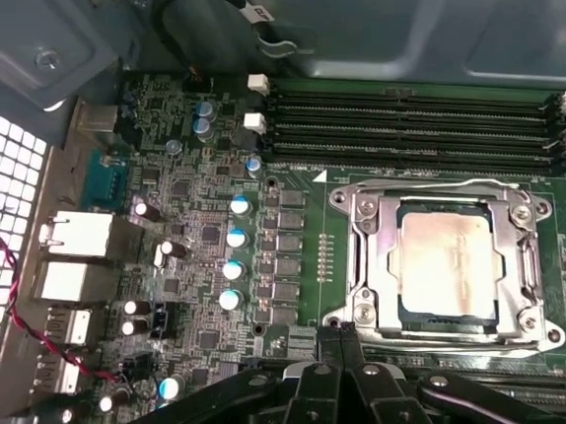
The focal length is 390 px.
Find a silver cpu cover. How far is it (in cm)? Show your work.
Location: (444, 253)
Edge pixels: (443, 351), (451, 182)
Span in the image = √((451 − 443)² + (351 − 182)²) = 169 px
Physical span ≈ 7.4 cm
Depth = focal length × physical span ÷ span in the image = 390 × 7.4 ÷ 169 = 17.1 cm
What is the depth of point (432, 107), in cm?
19.1
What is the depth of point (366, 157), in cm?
18.6
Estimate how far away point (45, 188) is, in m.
0.151
